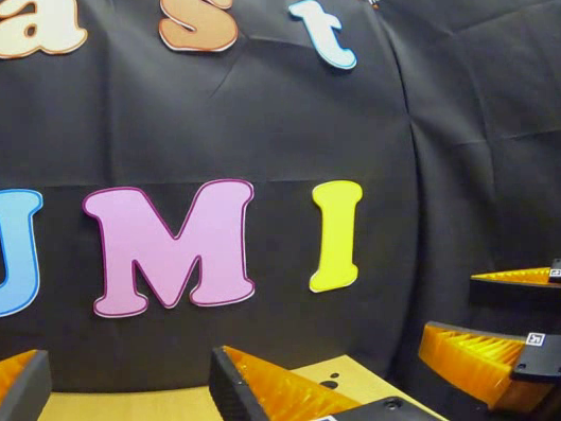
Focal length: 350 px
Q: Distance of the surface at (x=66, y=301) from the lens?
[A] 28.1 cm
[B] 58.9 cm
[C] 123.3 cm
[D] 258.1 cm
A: [B]
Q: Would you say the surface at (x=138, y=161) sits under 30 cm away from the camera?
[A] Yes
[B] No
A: [B]
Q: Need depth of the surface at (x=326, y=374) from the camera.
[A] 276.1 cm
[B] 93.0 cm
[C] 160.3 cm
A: [B]
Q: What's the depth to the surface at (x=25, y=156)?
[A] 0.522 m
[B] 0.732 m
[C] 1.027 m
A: [A]
